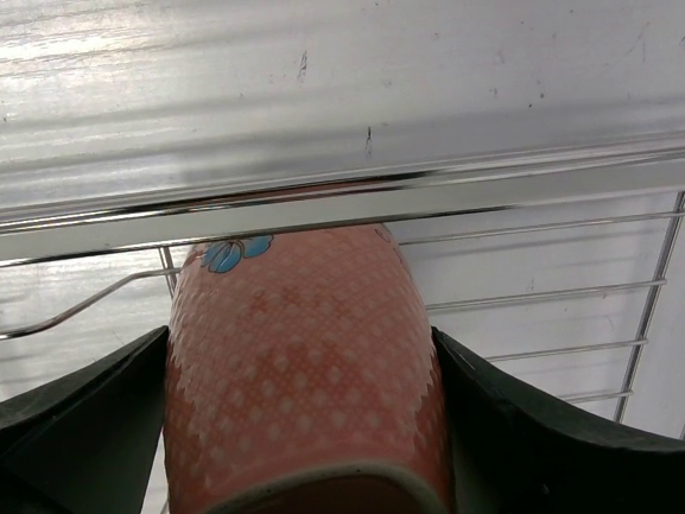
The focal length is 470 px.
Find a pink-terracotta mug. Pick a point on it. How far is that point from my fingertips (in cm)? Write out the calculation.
Where the fingertips would meet: pixel (298, 340), depth: about 14.9 cm
Pink-terracotta mug: pixel (309, 451), depth: about 8.2 cm
Ahead = object depth - fingertip depth = 8.2 - 14.9 = -6.7 cm
Right of the fingertips: about 0.4 cm
Down from the fingertips: about 1.1 cm
Total distance = sqrt(ahead^2 + right^2 + down^2) = sqrt((-6.7)^2 + 0.4^2 + 1.1^2) = 6.8 cm
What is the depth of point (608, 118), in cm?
18.1
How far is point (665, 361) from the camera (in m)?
0.242
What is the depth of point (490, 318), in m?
0.222
